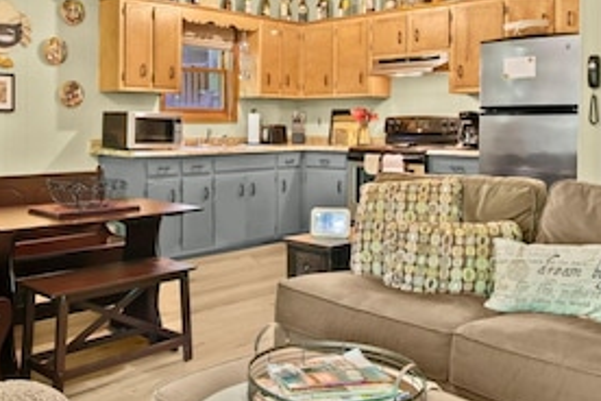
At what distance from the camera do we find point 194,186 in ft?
19.4

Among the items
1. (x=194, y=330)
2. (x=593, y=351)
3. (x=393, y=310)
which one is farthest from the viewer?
(x=194, y=330)

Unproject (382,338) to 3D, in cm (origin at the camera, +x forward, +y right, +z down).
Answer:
(264, 28, 47)

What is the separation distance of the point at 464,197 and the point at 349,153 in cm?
351

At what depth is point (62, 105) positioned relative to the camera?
5587mm

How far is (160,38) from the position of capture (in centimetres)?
591

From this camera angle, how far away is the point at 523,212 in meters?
2.99

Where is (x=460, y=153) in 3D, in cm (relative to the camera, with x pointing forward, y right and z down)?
(590, 126, -39)

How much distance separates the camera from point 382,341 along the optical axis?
264cm

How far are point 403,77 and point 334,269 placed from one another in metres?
3.63

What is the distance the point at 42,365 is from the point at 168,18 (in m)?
3.60

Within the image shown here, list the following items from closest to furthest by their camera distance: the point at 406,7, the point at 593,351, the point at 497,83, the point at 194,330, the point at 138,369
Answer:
the point at 593,351 → the point at 138,369 → the point at 194,330 → the point at 497,83 → the point at 406,7

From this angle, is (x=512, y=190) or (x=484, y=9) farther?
(x=484, y=9)

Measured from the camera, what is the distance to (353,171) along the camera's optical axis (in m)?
6.63

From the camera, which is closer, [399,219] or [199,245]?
[399,219]

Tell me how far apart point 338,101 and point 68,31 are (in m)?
2.94

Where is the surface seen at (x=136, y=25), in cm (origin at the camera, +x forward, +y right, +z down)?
(572, -135, -143)

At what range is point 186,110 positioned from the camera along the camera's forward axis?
21.9ft

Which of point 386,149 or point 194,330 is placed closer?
point 194,330

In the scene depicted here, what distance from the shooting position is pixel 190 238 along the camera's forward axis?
230 inches

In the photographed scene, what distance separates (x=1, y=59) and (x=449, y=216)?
12.1 ft

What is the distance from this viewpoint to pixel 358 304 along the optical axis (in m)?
2.75

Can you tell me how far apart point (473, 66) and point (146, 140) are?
274 centimetres
